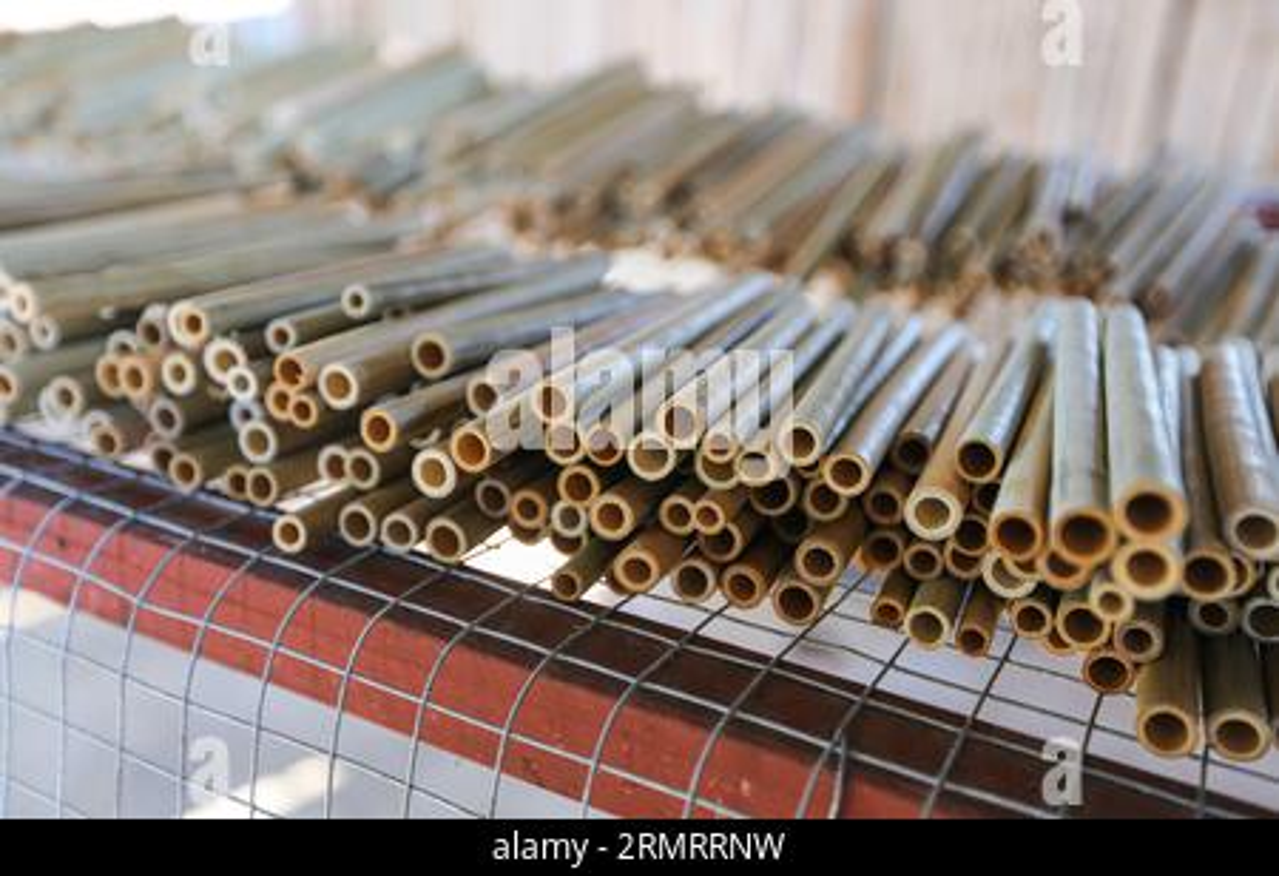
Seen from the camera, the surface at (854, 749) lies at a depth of 32.0cm.
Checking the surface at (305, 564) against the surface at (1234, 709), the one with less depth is the surface at (1234, 709).
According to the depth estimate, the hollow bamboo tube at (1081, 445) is 31.0cm from the camera.
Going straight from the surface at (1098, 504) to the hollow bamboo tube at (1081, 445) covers 2.2cm.
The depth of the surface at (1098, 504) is 29.1cm.
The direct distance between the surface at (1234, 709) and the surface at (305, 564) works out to 19.2cm.
